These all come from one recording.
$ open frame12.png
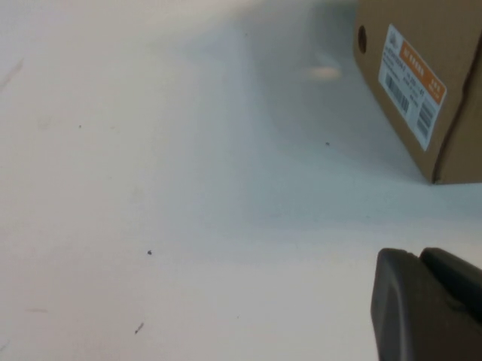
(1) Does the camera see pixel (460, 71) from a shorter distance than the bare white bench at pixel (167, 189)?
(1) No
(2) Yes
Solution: (2)
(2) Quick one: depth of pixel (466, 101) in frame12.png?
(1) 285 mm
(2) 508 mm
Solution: (1)
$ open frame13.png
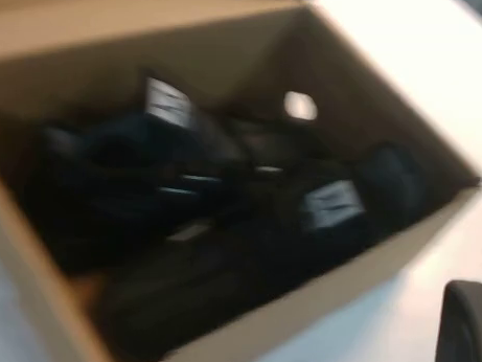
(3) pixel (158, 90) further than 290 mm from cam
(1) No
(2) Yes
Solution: (2)
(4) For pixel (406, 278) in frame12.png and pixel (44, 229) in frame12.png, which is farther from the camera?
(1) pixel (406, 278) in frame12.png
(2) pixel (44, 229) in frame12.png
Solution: (2)
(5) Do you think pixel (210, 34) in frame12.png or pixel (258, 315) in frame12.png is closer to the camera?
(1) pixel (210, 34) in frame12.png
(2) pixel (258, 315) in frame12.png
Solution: (2)
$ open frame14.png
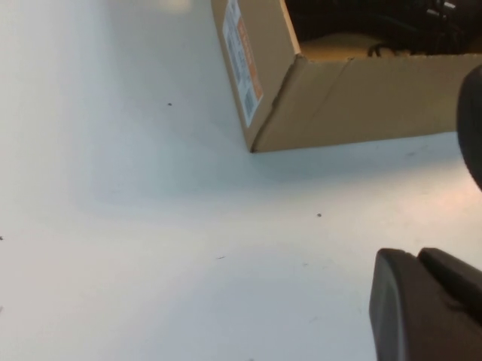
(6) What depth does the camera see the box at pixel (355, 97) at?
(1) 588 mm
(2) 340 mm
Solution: (2)
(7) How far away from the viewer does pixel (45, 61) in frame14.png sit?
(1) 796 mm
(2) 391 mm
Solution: (2)
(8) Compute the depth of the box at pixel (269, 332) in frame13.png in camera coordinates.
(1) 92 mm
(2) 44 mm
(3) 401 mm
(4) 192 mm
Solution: (3)
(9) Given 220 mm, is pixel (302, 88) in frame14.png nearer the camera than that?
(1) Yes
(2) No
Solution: (2)
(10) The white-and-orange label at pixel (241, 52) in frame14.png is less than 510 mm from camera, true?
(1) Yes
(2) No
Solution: (1)
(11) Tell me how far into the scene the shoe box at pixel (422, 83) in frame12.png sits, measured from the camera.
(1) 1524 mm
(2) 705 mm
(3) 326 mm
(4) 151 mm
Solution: (3)
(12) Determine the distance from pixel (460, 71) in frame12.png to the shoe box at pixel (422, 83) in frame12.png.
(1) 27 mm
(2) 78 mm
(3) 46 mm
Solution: (3)
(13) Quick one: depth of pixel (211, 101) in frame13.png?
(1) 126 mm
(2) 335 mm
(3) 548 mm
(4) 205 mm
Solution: (3)
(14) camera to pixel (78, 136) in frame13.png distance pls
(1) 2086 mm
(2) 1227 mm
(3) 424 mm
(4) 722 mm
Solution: (3)
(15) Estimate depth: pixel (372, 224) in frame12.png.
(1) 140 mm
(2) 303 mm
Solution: (2)
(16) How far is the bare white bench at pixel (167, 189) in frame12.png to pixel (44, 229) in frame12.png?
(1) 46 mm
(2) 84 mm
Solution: (2)
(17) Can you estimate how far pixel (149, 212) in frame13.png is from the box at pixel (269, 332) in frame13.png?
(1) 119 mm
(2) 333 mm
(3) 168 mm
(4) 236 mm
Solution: (1)
